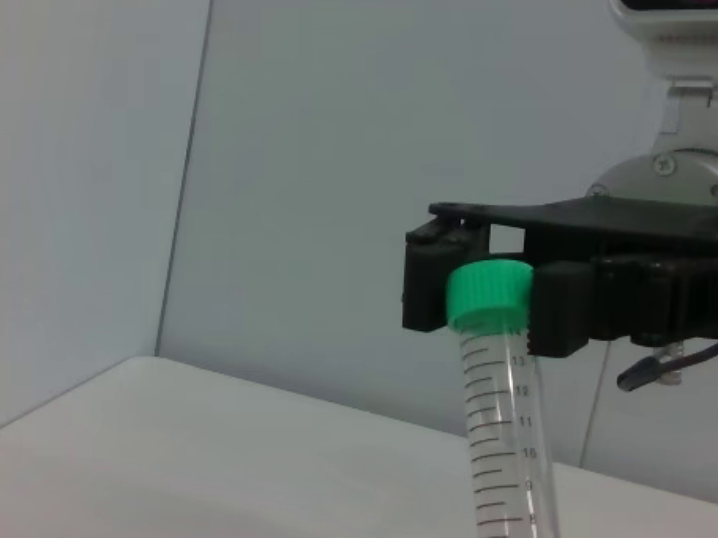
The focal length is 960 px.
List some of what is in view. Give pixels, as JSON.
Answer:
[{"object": "test tube", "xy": [502, 456]}]

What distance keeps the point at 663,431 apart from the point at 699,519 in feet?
0.277

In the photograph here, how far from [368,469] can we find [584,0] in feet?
1.334

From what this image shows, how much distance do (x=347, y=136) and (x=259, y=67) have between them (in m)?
0.099

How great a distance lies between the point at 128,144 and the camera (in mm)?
733

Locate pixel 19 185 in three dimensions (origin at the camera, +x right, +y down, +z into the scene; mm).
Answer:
(-214, -53, 597)

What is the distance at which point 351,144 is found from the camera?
83.2cm

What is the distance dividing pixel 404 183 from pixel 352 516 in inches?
11.96

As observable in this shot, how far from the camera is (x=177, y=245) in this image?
878 mm

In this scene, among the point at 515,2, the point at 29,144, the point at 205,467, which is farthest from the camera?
the point at 515,2

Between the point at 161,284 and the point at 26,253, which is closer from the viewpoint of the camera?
the point at 26,253

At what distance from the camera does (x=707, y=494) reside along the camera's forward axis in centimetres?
84.1

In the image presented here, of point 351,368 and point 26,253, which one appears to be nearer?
point 26,253

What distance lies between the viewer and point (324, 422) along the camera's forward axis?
80.7cm

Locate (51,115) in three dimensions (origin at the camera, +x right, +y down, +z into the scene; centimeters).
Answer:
(-19.9, -9.9, 61.2)

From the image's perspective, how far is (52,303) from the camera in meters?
0.680

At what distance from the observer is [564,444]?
2.806 feet

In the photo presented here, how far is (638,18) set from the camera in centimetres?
36.7
